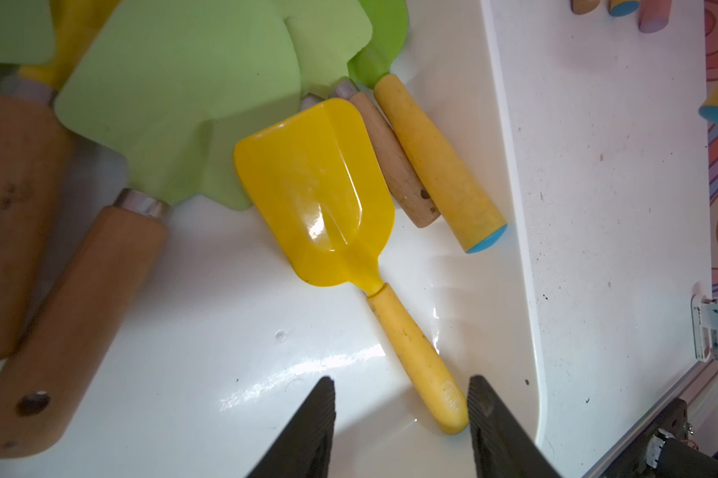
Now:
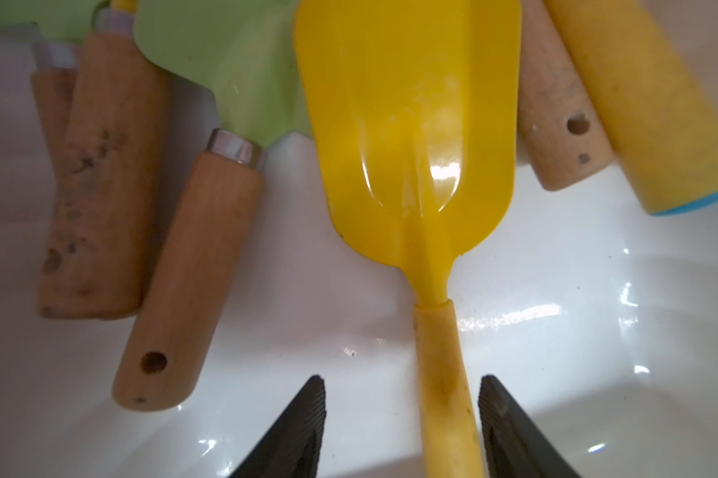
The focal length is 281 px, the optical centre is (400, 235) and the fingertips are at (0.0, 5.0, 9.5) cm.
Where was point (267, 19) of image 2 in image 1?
[188, 116]
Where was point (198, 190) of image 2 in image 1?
[106, 240]
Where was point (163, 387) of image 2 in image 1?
[39, 429]
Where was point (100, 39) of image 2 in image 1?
[15, 105]
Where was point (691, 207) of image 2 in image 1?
[482, 246]
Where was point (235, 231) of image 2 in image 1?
[139, 275]
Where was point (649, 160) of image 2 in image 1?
[458, 218]
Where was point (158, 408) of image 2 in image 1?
[29, 453]
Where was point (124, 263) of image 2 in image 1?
[11, 308]
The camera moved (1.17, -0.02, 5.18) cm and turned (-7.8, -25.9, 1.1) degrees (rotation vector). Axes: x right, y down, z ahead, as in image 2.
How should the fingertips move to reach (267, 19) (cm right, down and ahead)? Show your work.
In image 1: (188, 116)
Lens distortion: small
Without the rotation = (188, 116) rotated by (7.8, 25.9, -1.1) degrees = (336, 99)
Parallax in y = 99 - 19 = 80 px
Pixels from centre = 99 - 235 = -136 px
Depth = (focal length · move down - pixels from centre · move ahead) / parallax = (281 · (-0.02) - (-136) · 5.18) / 80 = (-5.62 - (-704.48)) / 80 = 698.86 / 80 = 8.7 cm
Right of the camera ≈ -4.1 cm
Down from the camera ≈ -6.3 cm
Offset = (right, down, depth) - fingertips = (-4.1, -6.3, 8.7) - (0.0, 5.0, 9.5) = (-4.1, -11.3, -0.8) cm
Between the fingers? no
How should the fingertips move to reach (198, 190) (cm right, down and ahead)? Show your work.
In image 1: (106, 240)
Lens distortion: small
Without the rotation = (106, 240) rotated by (7.8, 25.9, -1.1) degrees = (295, 208)
Parallax in x = 295 - 198 = 97 px
Pixels from centre = 295 - 400 = -105 px
Depth = (focal length · move right - pixels from centre · move ahead) / parallax = (281 · 1.17 - (-105) · 5.18) / 97 = (328.77 - (-543.9)) / 97 = 872.67 / 97 = 9.0 cm
Right of the camera = (x - centre x) · depth / focal length = (198 - 400) · 9.0 / 281 = -6.5 cm
Down from the camera = (y - centre y) · depth / focal length = (190 - 235) · 9.0 / 281 = -1.4 cm
Offset = (right, down, depth) - fingertips = (-6.5, -1.4, 9.0) - (0.0, 5.0, 9.5) = (-6.5, -6.4, -0.5) cm
Between the fingers? no
